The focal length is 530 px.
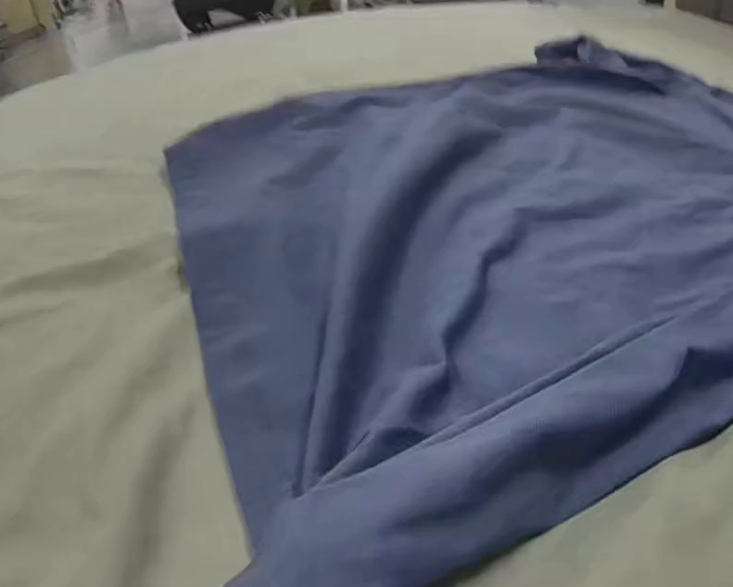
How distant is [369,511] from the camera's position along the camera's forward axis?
0.504 ft

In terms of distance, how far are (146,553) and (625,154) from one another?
1.335ft

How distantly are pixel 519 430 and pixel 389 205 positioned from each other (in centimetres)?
16.5

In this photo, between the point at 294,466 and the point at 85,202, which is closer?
the point at 294,466

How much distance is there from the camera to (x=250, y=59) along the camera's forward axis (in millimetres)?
678

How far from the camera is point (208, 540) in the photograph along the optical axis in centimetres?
16.6

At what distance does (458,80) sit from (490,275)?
0.309m

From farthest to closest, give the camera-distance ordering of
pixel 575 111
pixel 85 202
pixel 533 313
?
1. pixel 575 111
2. pixel 85 202
3. pixel 533 313

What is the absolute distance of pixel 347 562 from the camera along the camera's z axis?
0.141m

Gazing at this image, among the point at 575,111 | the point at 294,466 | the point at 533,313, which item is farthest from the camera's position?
the point at 575,111

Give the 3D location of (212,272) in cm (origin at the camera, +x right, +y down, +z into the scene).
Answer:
(-8.2, -1.3, 27.4)

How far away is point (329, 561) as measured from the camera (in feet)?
0.464

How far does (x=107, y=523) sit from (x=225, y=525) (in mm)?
47

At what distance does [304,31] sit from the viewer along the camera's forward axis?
81.5 cm

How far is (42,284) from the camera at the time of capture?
0.943 ft

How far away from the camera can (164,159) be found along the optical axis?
0.417 metres

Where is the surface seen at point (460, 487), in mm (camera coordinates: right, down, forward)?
(31, 61, 160)

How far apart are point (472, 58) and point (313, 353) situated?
0.511m

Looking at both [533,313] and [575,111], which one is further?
[575,111]

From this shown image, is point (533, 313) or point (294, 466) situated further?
point (533, 313)

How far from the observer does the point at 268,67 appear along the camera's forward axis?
0.629 m

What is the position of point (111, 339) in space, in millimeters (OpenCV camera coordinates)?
(-127, 21, 242)

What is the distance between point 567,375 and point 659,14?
1288mm
